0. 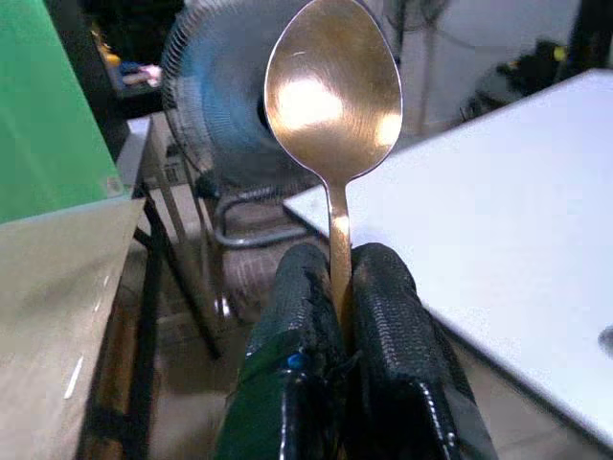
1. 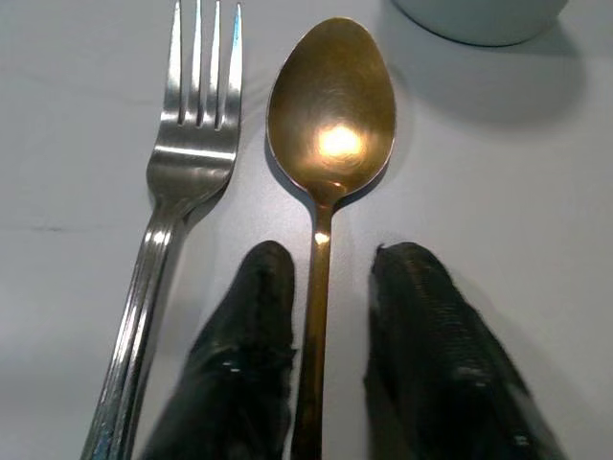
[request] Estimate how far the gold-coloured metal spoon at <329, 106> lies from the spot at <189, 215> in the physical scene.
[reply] 55 mm.
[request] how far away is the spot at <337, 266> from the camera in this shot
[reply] 104 mm.
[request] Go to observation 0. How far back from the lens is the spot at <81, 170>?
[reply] 492 mm.
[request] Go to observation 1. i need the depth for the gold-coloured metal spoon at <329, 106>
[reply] 122 mm.
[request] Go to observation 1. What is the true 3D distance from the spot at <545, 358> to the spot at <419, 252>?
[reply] 41 mm.
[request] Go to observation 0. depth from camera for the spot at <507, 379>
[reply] 261 mm.
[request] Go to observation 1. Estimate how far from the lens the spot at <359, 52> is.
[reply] 127 mm.
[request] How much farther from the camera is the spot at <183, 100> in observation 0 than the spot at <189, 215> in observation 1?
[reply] 631 mm.
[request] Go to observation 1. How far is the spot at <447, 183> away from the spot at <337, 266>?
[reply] 43 mm.
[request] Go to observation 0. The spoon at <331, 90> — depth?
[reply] 117 mm.
